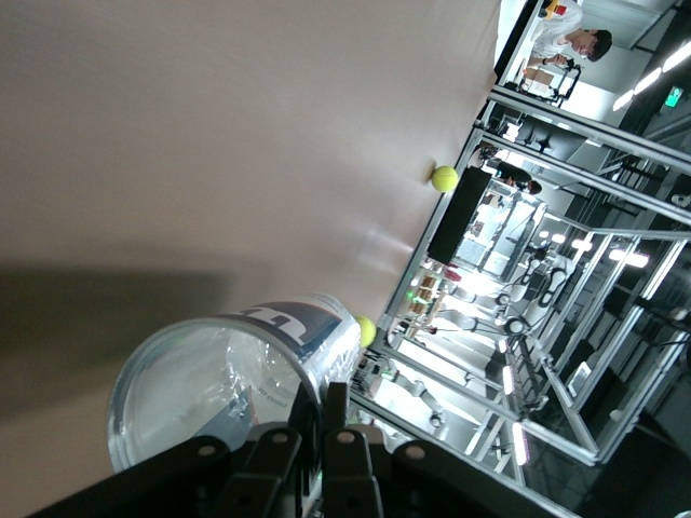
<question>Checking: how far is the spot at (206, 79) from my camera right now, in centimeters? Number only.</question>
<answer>20.7</answer>
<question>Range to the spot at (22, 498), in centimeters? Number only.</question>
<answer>22.1</answer>
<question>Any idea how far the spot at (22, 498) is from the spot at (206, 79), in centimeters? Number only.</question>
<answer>23.9</answer>
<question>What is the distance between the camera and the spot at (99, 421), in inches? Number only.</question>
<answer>9.9</answer>
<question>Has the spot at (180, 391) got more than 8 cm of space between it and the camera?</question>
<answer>yep</answer>
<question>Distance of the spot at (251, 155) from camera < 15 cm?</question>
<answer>nope</answer>
